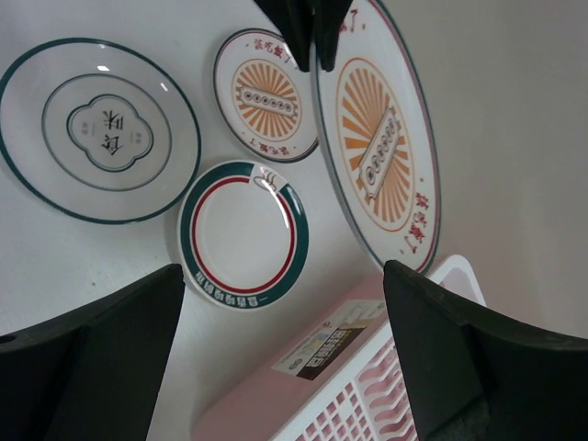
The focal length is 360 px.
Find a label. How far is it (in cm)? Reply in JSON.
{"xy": [323, 344], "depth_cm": 40.7}
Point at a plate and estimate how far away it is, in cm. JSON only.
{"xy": [101, 133], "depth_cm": 35.0}
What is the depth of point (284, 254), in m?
0.471
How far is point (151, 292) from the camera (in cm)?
11.5
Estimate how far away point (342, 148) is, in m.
0.172
